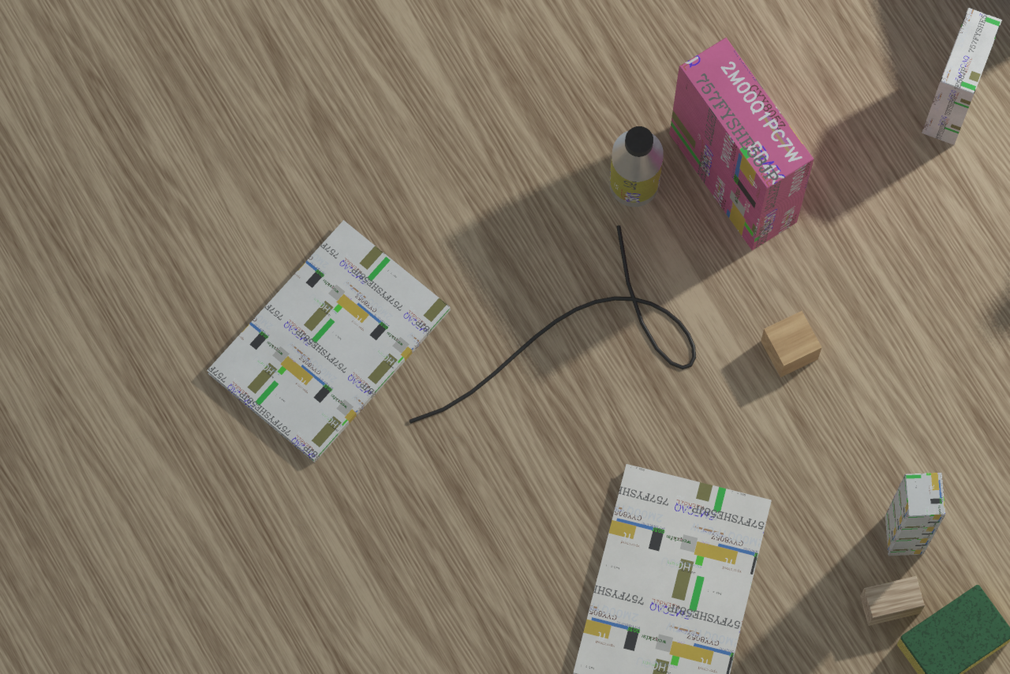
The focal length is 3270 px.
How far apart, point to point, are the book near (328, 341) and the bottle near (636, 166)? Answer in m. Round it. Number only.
0.4
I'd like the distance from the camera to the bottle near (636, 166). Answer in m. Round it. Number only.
3.5
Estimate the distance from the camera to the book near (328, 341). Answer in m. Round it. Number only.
3.5
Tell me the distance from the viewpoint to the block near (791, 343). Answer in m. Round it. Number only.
3.5
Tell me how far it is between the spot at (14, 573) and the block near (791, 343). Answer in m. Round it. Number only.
0.9
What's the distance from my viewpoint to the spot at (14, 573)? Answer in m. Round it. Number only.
3.5
